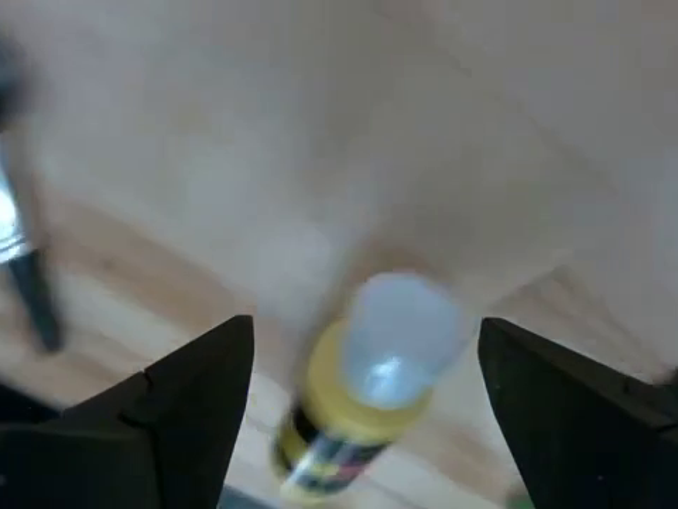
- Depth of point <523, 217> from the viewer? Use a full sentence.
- Point <523, 217> appears at a camera distance of 10.4 cm.
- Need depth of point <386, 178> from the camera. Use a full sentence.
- Relative to the camera, point <386, 178> sits at a depth of 10.5 cm.
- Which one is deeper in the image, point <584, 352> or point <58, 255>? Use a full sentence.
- Checking point <58, 255> against point <584, 352>, the farther from the camera turns out to be point <58, 255>.
